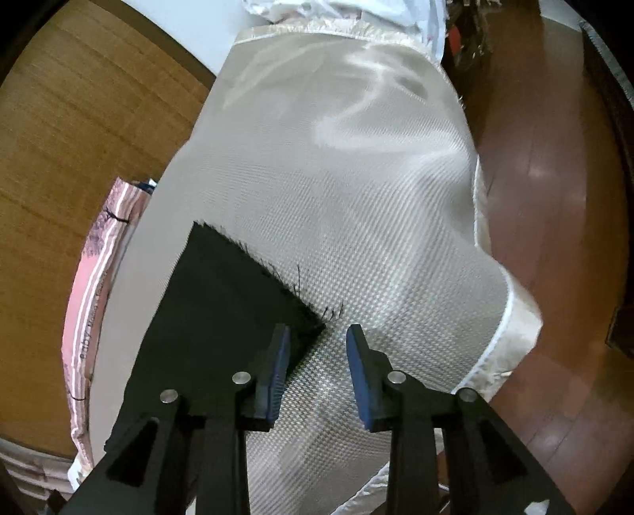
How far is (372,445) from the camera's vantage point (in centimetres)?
12.9

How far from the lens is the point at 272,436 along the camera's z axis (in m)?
0.15

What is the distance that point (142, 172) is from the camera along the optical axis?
527 millimetres

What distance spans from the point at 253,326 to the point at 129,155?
0.65 m

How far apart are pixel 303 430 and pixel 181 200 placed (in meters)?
0.38

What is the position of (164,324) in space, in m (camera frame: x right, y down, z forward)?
(-0.191, 0.070, 0.265)

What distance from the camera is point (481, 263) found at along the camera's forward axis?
0.14m

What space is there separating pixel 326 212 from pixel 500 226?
71.2cm

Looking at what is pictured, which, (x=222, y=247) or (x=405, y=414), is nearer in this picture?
(x=405, y=414)

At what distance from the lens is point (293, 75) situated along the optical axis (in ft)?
1.33

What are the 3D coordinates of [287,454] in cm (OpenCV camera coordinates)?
(-2.0, 13.8, 14.4)

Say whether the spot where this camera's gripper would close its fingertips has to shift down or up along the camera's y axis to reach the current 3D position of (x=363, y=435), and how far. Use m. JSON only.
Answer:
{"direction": "down", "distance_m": 0.073}

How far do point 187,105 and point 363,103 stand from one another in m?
0.55

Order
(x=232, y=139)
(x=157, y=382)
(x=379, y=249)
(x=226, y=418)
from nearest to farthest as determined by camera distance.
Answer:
1. (x=226, y=418)
2. (x=379, y=249)
3. (x=157, y=382)
4. (x=232, y=139)

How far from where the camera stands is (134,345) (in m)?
0.31

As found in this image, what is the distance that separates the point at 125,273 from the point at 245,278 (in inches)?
16.01

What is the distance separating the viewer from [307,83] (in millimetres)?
368

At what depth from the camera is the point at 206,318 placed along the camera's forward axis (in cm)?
22.5

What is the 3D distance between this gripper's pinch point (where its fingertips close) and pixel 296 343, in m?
0.04

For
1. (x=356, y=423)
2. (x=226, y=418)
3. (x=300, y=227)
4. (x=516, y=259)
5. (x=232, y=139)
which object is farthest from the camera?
(x=516, y=259)

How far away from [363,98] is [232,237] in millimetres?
279

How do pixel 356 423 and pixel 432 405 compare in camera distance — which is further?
pixel 356 423

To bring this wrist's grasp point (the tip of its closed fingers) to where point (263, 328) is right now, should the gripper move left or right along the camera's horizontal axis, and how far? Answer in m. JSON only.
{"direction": "left", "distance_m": 0.041}

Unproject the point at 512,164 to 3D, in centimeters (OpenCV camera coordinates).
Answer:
(72.1, -38.3, 60.7)

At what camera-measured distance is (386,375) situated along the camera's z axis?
0.08 metres

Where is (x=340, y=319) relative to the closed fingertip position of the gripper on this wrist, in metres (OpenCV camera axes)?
(0.017, -0.003, 0.033)

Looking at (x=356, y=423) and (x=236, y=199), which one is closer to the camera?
(x=356, y=423)
